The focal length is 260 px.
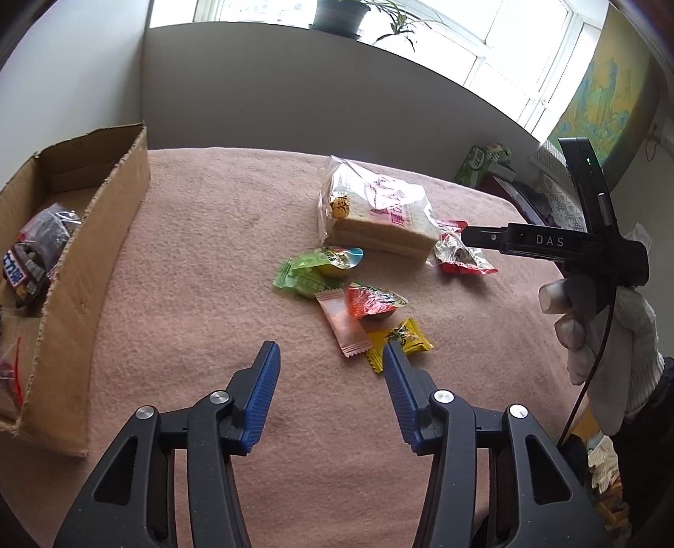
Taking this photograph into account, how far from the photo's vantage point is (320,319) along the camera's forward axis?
172mm

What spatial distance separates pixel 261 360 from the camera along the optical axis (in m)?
0.10

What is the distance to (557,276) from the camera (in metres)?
0.34

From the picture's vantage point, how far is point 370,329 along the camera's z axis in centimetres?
17.7

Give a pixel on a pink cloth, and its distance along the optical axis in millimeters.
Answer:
(209, 252), 179 millimeters

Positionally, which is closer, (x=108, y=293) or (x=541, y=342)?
(x=108, y=293)

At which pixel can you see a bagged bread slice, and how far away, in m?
(379, 213), 0.211 m

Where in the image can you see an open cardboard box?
[94,234]

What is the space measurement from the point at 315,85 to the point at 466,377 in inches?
28.83

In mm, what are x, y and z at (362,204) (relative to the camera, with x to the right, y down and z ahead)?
(21, -57, 208)

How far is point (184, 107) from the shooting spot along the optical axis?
20.20 inches

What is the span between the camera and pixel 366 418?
136 mm

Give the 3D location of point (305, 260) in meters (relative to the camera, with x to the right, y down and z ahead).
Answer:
(-0.022, -0.010, 0.187)

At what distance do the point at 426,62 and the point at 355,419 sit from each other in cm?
179.5

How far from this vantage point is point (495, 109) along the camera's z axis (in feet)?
2.30

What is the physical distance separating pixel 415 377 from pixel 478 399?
12.1 centimetres

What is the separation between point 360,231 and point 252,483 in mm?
189

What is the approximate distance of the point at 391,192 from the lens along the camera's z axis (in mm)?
237

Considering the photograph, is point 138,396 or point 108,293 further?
point 108,293
